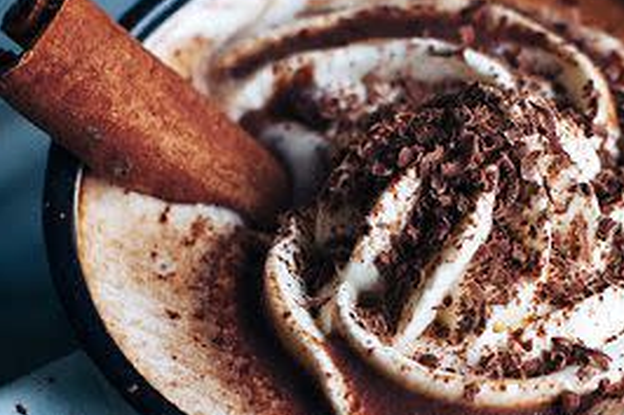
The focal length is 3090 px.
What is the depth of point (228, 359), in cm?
36.6
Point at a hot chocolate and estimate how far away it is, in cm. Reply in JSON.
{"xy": [430, 212], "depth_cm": 36.1}
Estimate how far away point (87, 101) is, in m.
0.36
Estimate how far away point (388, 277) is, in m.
0.36
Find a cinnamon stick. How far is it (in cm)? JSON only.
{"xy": [127, 106], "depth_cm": 36.0}
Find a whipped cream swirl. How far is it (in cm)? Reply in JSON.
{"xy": [468, 205], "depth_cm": 36.0}
